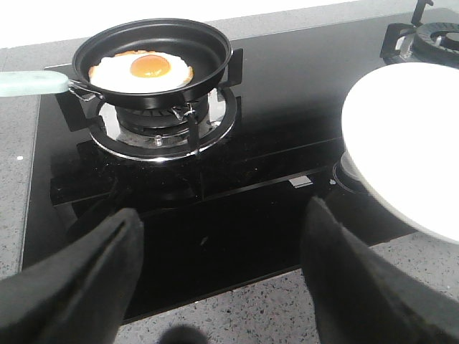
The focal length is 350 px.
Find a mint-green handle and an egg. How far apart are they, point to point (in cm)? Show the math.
Mint-green handle: pixel (37, 82), depth ≈ 29.2 cm
Egg: pixel (139, 71), depth ≈ 37.0 cm
Offset across the image ≈ 6.9 cm
Depth offset = 37.0 - 29.2 = 7.8 cm
Total distance = sqrt(offset across the image^2 + depth offset^2) = sqrt(6.9^2 + 7.8^2) = 10.4 cm
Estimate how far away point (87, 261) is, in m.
0.08
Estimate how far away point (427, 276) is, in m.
0.28
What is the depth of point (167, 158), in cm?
36.8
